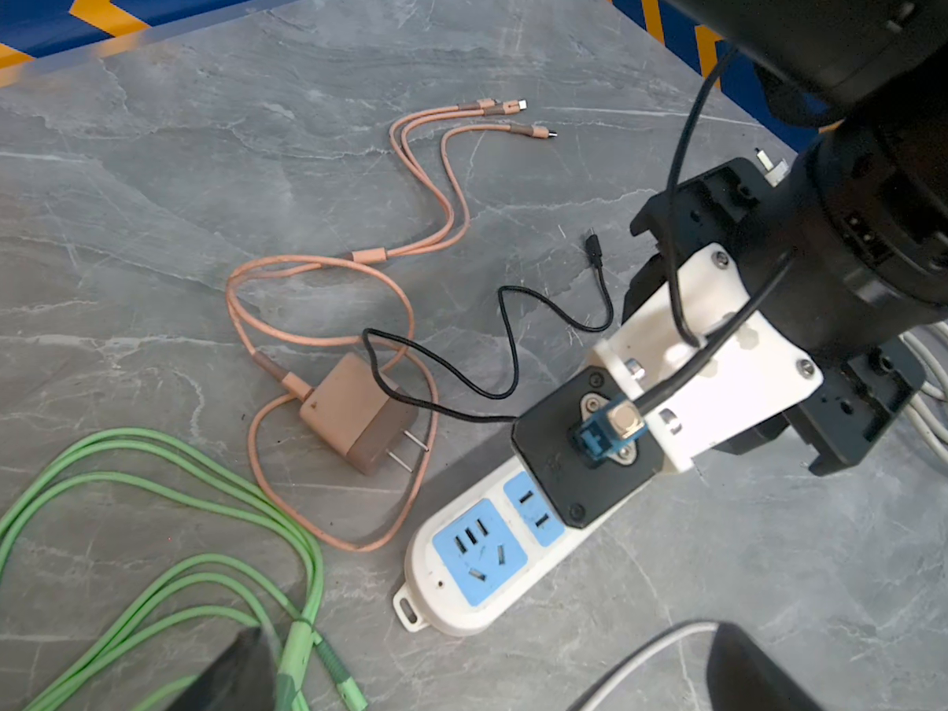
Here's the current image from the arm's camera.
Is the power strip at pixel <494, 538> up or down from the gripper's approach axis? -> down
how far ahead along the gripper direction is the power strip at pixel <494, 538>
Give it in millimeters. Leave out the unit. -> 121
